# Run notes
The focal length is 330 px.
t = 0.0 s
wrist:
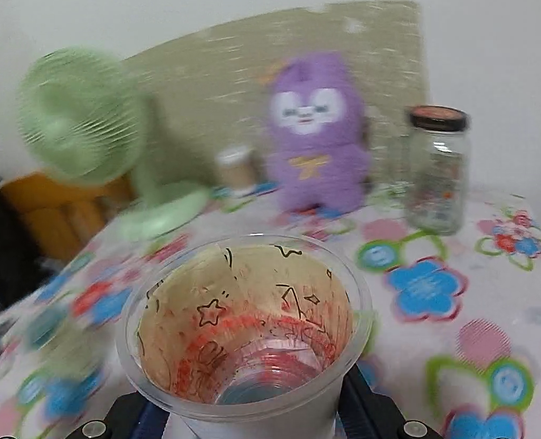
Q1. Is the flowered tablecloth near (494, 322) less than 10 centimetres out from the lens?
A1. No.

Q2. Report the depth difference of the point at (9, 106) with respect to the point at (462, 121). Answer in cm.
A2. 35.5

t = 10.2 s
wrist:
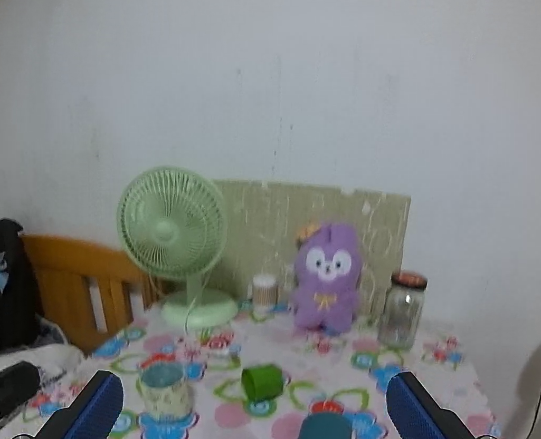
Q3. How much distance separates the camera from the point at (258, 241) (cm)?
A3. 74.5

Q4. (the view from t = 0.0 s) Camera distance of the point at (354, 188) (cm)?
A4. 41.6

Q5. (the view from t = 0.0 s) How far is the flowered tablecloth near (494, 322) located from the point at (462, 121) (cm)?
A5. 19.8

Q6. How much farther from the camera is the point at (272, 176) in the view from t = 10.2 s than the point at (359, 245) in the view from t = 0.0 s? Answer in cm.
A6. 35.0

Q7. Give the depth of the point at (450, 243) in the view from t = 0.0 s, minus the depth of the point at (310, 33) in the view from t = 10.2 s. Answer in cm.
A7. -30.5

